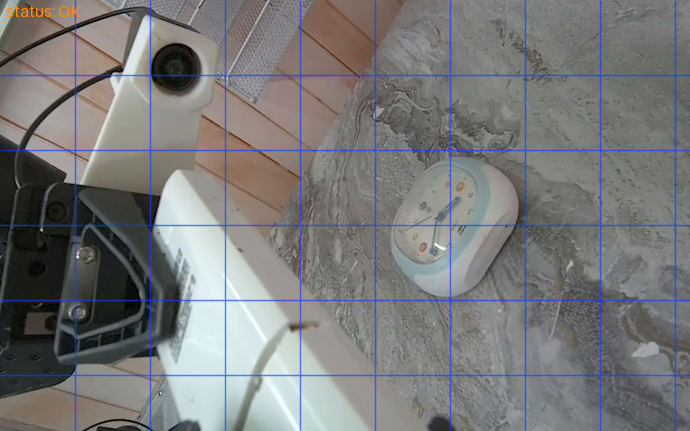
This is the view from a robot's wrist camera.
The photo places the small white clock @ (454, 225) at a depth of 13.1 in.
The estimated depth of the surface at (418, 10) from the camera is 23.3 in.
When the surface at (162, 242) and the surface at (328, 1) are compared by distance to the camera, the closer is the surface at (162, 242).
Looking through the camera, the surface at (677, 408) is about 9.0 in away.
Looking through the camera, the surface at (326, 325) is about 3.6 in away.
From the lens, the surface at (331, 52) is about 27.1 in away.
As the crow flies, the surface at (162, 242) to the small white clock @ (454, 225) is 9.2 in.
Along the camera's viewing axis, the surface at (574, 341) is 10.8 in out.
